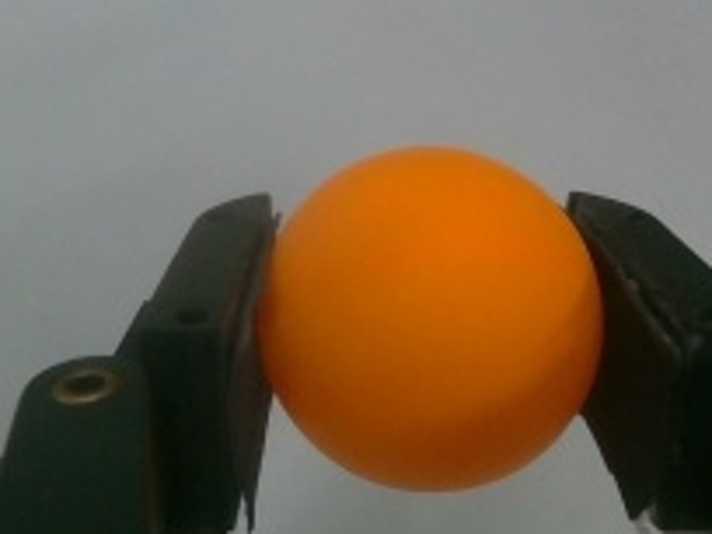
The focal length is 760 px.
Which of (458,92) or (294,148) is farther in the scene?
(458,92)

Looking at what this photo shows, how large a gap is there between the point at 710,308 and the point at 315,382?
3.7 cm

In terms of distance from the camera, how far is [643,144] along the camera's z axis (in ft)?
0.910

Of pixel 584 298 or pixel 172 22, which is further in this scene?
pixel 172 22

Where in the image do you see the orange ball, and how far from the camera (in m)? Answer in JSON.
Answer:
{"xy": [431, 319], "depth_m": 0.070}

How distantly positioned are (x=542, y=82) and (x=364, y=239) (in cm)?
23.0

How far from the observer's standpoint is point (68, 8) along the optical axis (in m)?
0.239

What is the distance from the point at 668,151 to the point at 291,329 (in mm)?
241

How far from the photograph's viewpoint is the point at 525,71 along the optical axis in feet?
0.921

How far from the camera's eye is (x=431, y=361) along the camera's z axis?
70 millimetres

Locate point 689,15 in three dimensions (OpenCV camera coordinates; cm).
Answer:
(14.7, -11.1, 32.7)

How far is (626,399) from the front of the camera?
2.89 inches

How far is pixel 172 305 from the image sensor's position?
0.227ft

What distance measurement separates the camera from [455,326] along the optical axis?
70 mm

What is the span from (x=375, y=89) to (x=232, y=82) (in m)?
0.049

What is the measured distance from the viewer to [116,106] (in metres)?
0.226

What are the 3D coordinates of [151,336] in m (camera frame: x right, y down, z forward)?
(-0.018, 0.006, 0.066)

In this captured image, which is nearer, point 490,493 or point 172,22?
point 490,493
